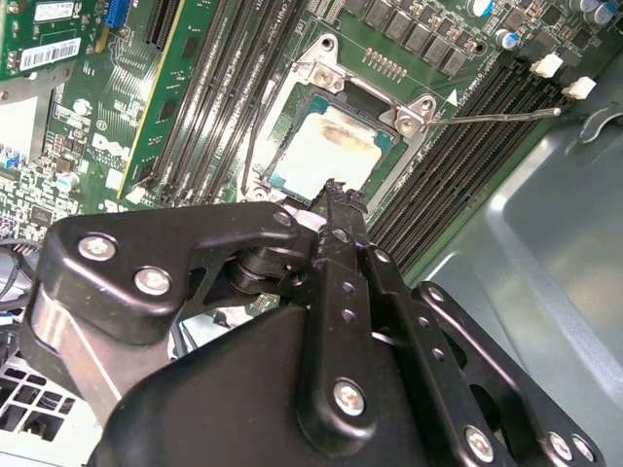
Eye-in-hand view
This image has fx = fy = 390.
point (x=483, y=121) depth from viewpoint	18.9 centimetres
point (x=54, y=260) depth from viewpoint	6.5 centimetres
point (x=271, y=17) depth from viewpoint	16.7 centimetres
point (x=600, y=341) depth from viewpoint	13.5 centimetres
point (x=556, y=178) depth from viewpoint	18.6 centimetres
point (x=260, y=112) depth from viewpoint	19.0 centimetres
